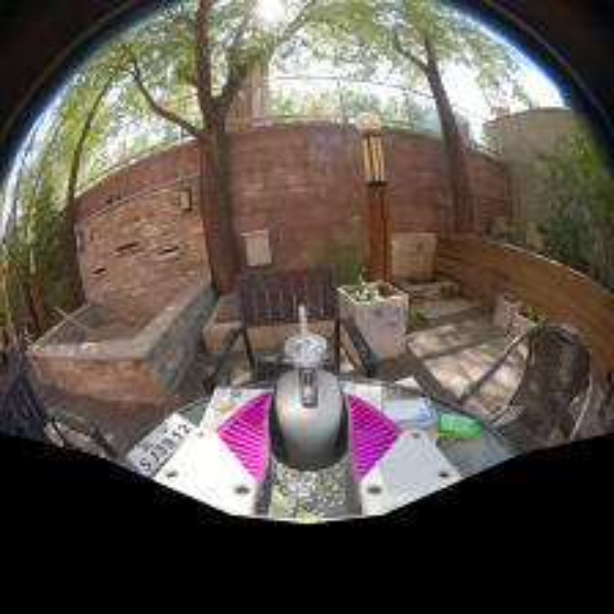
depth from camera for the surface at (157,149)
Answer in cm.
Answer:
Roughly 246 cm.
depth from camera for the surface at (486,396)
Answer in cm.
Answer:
Roughly 118 cm.
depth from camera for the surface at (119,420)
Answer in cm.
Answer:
Roughly 118 cm.
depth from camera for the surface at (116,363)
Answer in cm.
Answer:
Roughly 128 cm.
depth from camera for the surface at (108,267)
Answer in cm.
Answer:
Roughly 268 cm.
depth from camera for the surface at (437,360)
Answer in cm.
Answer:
Roughly 168 cm.
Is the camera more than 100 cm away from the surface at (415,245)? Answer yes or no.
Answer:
yes
